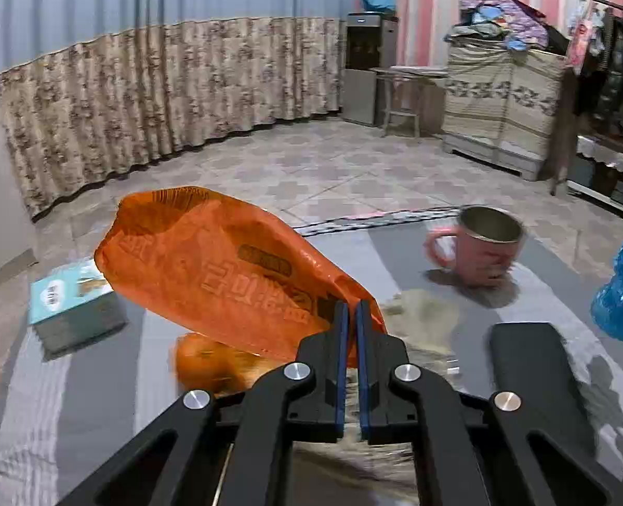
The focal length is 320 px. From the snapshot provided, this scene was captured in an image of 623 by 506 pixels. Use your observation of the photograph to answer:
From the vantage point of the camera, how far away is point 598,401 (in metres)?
0.175

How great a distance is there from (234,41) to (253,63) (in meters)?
0.248

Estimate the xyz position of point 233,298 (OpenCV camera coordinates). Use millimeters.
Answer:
(-32, 19, 129)

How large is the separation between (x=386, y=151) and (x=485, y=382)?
203.6 cm

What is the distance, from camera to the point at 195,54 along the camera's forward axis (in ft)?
5.940

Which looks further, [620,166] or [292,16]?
[292,16]

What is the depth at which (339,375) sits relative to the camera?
81 millimetres

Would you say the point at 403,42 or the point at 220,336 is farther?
the point at 403,42

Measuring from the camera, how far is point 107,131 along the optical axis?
5.409ft

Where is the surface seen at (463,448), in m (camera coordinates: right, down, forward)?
(0.028, 0.039, 0.049)

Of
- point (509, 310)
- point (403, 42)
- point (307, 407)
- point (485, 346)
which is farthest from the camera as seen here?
point (403, 42)

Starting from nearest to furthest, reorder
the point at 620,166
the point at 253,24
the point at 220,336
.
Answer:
the point at 220,336, the point at 620,166, the point at 253,24

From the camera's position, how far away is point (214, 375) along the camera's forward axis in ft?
0.717

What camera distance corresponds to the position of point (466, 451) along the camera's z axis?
4.8 cm

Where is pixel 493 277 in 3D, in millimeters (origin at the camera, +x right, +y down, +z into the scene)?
(187, 28, 294)

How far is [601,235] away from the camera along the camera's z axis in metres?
1.172

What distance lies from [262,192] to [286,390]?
1585 millimetres

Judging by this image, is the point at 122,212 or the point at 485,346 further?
the point at 485,346

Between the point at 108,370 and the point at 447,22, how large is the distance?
2.854 m

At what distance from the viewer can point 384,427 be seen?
6.4 centimetres

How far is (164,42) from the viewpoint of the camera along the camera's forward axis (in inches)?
63.22

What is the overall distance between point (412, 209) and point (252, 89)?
1.672 meters

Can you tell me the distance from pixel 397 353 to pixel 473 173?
200.2cm
